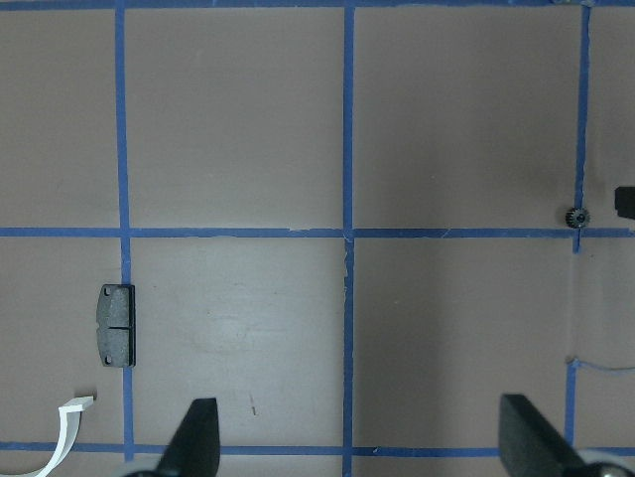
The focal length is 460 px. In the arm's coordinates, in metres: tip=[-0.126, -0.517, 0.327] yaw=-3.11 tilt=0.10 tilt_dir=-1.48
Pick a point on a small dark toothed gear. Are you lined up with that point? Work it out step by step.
Small dark toothed gear: at (578, 218)
Spot straight below the gripper: (336, 289)
Error right in the image ≈ 0.255 m
Error up in the image ≈ 0.071 m
Image right, in the arm's axes = (cos(yaw), sin(yaw)) = (cos(-3.11), sin(-3.11)) = (-1.000, -0.032)
Image up, in the arm's axes = (-sin(yaw), cos(yaw)) = (0.032, -1.000)
Move = error right · image right + error up · image up = 0.255 · (-1.000, -0.032) + 0.071 · (0.032, -1.000) = (-0.253, -0.079) m
Goal = tip + move = (-0.126, -0.517) + (-0.253, -0.079) = (-0.379, -0.596) m
Distance to move = √((-0.253)² + (-0.079)²) = 0.265 m
Lined up (within 0.02 m)? 0.265 ≥ 0.02, so no
